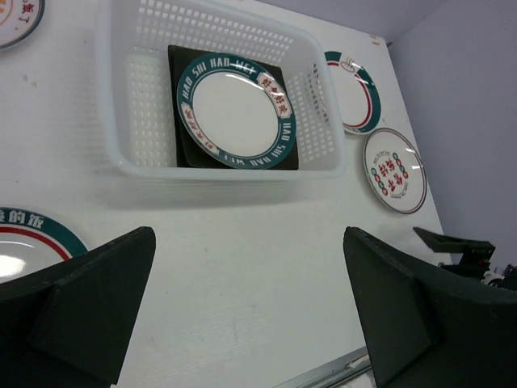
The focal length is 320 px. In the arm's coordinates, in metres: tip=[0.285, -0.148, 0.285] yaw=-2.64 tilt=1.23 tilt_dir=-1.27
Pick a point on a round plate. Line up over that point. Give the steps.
Round plate: pixel (235, 109)
Spot straight below the gripper: (146, 272)
Gap right in the picture ~ 0.104 m
Gap up in the picture ~ 0.246 m
Picture right, in the arm's axes = (cos(yaw), sin(yaw)) = (cos(-2.64), sin(-2.64)) = (-0.877, -0.481)
Picture up, in the arm's axes = (-sin(yaw), cos(yaw)) = (0.481, -0.877)
Move = gap right * picture right + gap up * picture up = 0.104 * (-0.877, -0.481) + 0.246 * (0.481, -0.877) = (0.027, -0.266) m
New position = tip + move = (0.285, -0.148) + (0.027, -0.266) = (0.312, -0.414) m
Distance to move = sqrt(0.027**2 + (-0.266)**2) = 0.267 m
Lined up already (within 0.02 m)? 0.267 >= 0.02, so no
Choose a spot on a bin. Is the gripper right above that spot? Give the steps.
Bin: pixel (122, 89)
Spot straight below the gripper: (146, 272)
Gap right in the picture ~ -0.056 m
Gap up in the picture ~ 0.245 m
Picture right, in the arm's axes = (cos(yaw), sin(yaw)) = (cos(-2.64), sin(-2.64)) = (-0.877, -0.481)
Picture up, in the arm's axes = (-sin(yaw), cos(yaw)) = (0.481, -0.877)
Move = gap right * picture right + gap up * picture up = -0.056 * (-0.877, -0.481) + 0.245 * (0.481, -0.877) = (0.167, -0.188) m
New position = tip + move = (0.285, -0.148) + (0.167, -0.188) = (0.452, -0.336) m
Distance to move = sqrt(0.167**2 + (-0.188)**2) = 0.251 m
Lined up (within 0.02 m)? 0.251 >= 0.02, so no
